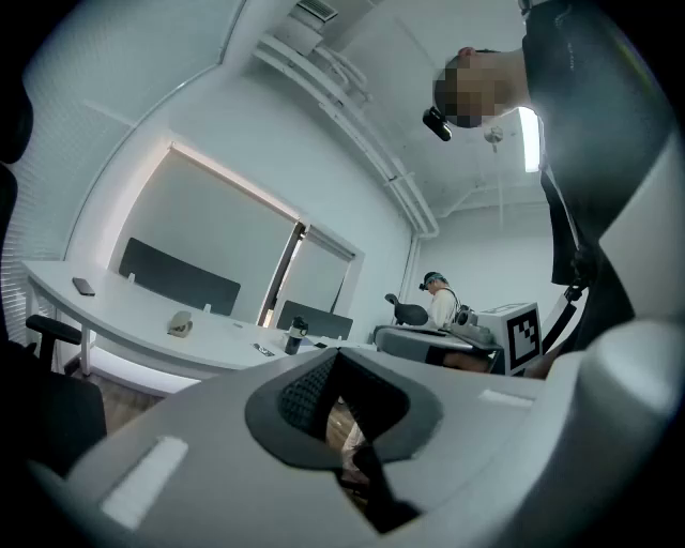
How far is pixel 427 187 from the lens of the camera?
2.570 meters

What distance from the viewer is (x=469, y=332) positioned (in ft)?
0.507

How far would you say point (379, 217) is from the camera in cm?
212.9

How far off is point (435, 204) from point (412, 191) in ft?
3.502

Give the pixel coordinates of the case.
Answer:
(180, 324)

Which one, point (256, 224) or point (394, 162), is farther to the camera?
point (394, 162)

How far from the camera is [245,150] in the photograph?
0.991 meters

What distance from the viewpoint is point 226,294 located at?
0.947 metres

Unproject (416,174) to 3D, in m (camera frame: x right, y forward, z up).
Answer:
(1.353, 2.395, 1.684)

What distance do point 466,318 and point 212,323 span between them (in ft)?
3.548

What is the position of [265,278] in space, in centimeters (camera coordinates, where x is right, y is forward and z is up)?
(-62.5, 131.4, -6.0)

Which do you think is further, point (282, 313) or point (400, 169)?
point (400, 169)

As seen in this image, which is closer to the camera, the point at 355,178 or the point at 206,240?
the point at 206,240

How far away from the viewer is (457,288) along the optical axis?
222.9 centimetres

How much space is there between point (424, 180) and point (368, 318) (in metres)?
2.536

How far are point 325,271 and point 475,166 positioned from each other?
2784 millimetres

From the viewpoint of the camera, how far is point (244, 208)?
1.165m

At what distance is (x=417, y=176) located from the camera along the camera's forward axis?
240.8 centimetres
